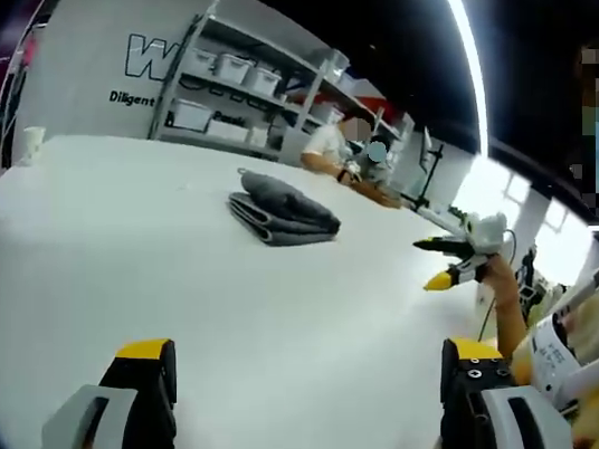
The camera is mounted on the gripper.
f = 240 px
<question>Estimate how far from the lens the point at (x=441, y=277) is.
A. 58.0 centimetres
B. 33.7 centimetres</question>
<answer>B. 33.7 centimetres</answer>
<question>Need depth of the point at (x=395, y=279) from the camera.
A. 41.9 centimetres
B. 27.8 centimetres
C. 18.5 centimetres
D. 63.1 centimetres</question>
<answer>A. 41.9 centimetres</answer>
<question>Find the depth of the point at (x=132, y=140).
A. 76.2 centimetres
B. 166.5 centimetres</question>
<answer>A. 76.2 centimetres</answer>
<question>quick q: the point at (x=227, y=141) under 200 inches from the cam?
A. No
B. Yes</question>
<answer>B. Yes</answer>
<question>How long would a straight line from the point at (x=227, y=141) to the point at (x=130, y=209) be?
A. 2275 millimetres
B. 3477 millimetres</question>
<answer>A. 2275 millimetres</answer>
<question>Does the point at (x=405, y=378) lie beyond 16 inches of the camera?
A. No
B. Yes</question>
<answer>A. No</answer>
